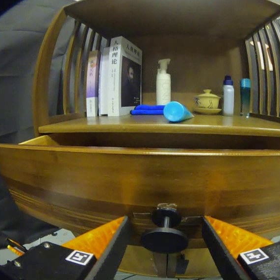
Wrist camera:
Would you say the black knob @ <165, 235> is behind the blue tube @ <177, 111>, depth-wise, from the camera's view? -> No.
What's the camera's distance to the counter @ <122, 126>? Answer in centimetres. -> Estimated at 24.3 cm.
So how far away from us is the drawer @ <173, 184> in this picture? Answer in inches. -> Close to 4.8 in.
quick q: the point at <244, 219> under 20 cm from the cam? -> Yes.
